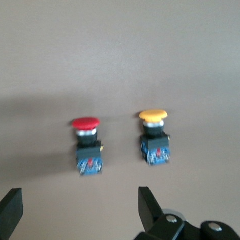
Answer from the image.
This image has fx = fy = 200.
Relative to the gripper's current aim, how far over and up or down is the yellow-capped button at pixel (153, 136), in cm? Positive means right and down. [+9.8, -2.1]
If the gripper moves 9.5 centimeters in the direction it points, is it still short of the yellow-capped button at pixel (153, 136), or not? yes
